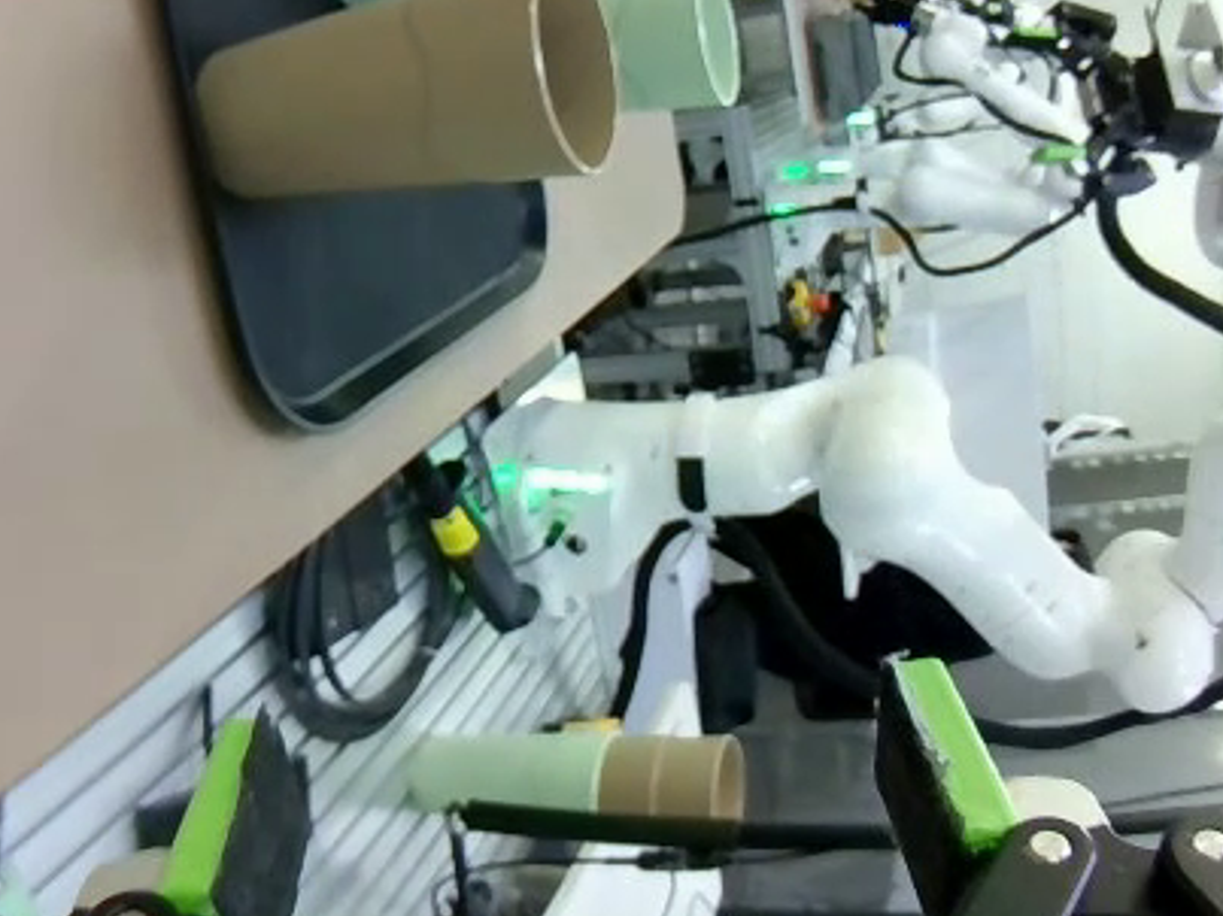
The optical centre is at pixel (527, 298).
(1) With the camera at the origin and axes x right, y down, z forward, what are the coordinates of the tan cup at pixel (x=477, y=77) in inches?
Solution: (-0.7, -3.0, 14.7)
